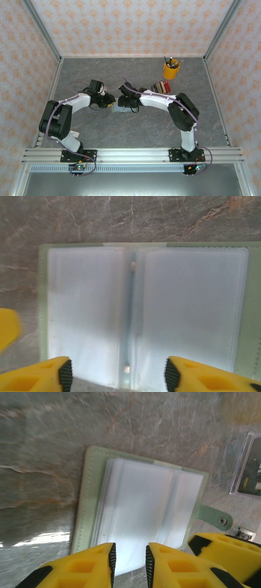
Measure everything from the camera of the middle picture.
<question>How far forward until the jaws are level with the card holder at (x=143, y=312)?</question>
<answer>31 millimetres</answer>
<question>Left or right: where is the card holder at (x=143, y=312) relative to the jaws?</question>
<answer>Right</answer>
